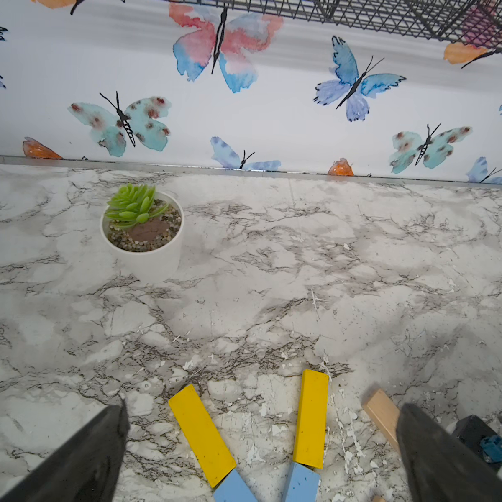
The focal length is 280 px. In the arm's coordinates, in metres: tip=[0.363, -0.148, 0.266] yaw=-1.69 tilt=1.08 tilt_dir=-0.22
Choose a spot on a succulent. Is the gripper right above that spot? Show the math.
Succulent: pixel (142, 234)
Where the gripper would land: (216, 446)
Offset right in the picture: about -0.102 m
Offset up in the picture: about 0.187 m
Picture right, in the arm's axes = (cos(yaw), sin(yaw)) = (cos(-1.69), sin(-1.69)) = (-0.119, -0.993)
Picture up, in the arm's axes = (-sin(yaw), cos(yaw)) = (0.993, -0.119)
Move = offset right * picture right + offset up * picture up = -0.102 * (-0.119, -0.993) + 0.187 * (0.993, -0.119) = (0.198, 0.079) m
Goal = tip + move = (0.363, -0.148) + (0.198, 0.079) = (0.561, -0.069) m
Distance to move = sqrt(0.198^2 + 0.079^2) = 0.213 m
Lined up (within 0.02 m)? 0.213 >= 0.02, so no
